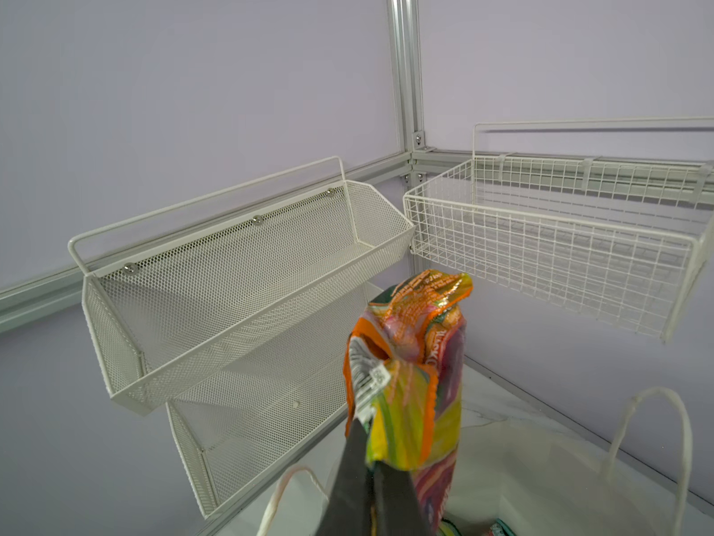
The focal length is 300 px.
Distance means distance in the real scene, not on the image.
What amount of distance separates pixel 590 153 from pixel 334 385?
0.455 meters

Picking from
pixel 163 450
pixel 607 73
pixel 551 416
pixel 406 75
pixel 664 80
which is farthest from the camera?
pixel 551 416

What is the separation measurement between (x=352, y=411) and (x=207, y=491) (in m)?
0.368

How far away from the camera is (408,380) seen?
8.1cm

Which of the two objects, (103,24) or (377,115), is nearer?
(103,24)

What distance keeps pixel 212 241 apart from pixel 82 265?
0.117 metres

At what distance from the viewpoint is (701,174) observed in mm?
259

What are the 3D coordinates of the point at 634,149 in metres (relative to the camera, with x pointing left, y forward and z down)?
(-0.300, 0.307, -0.119)

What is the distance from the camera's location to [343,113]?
0.452 metres

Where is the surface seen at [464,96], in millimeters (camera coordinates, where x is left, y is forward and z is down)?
(-162, 438, -241)

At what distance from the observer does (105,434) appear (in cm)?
38.7

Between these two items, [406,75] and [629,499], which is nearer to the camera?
[629,499]

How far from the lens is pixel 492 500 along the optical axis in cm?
34.0

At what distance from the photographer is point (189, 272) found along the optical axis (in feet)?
1.193

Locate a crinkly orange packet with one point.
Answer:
[414,371]

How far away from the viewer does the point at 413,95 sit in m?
0.492

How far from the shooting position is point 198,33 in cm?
32.4

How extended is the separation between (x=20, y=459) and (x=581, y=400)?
739mm
